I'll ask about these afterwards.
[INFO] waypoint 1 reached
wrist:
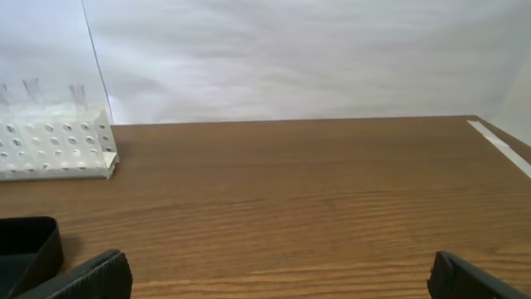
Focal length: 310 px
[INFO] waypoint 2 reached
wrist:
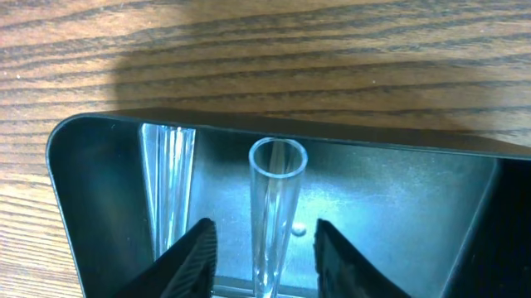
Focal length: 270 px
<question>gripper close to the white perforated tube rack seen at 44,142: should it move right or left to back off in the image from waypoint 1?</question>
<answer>right</answer>
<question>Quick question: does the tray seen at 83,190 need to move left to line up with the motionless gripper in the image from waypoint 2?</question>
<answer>no</answer>
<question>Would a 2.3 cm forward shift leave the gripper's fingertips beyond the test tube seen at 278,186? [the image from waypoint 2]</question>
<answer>no</answer>
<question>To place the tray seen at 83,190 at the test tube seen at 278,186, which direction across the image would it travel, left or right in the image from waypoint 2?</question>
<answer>right</answer>
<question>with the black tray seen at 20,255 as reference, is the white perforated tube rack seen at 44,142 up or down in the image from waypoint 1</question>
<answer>up</answer>
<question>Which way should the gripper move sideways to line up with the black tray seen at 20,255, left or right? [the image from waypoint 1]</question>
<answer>left</answer>
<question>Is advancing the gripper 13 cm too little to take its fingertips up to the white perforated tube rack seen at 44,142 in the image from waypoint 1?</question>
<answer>yes</answer>
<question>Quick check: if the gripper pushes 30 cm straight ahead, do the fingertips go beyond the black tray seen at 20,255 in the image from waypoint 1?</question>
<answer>yes</answer>
